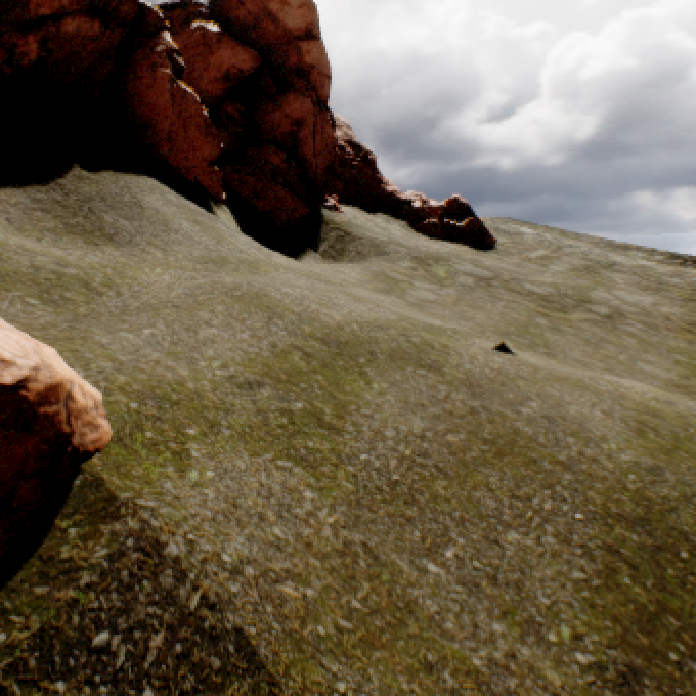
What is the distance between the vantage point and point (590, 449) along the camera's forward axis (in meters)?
7.64

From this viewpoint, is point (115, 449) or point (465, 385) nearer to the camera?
point (115, 449)

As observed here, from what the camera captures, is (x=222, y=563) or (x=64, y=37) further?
(x=64, y=37)

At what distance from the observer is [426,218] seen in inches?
960

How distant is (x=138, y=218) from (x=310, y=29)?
575 inches

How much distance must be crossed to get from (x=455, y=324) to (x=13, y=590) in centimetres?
1086

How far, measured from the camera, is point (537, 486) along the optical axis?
671 cm

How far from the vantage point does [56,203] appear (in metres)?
9.39

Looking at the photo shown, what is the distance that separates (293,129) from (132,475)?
19.3 meters

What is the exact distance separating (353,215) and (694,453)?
14.8 metres

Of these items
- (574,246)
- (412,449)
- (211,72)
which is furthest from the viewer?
(574,246)

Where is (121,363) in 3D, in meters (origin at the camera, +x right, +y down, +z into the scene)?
(-1.98, 0.12, 5.57)

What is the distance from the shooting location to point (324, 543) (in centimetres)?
485

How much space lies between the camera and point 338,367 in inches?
288

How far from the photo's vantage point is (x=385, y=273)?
16.8 metres

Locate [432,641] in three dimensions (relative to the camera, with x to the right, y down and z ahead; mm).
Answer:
(490, 1813, 4668)

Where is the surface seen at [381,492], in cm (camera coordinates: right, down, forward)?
(23, 113, 574)

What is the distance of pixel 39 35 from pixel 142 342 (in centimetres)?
863

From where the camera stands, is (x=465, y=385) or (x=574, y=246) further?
(x=574, y=246)

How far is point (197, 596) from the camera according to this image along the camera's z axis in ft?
12.3

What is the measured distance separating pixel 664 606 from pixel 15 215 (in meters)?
8.56

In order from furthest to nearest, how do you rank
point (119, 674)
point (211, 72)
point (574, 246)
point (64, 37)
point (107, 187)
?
point (574, 246)
point (211, 72)
point (64, 37)
point (107, 187)
point (119, 674)

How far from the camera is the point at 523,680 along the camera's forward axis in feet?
15.8
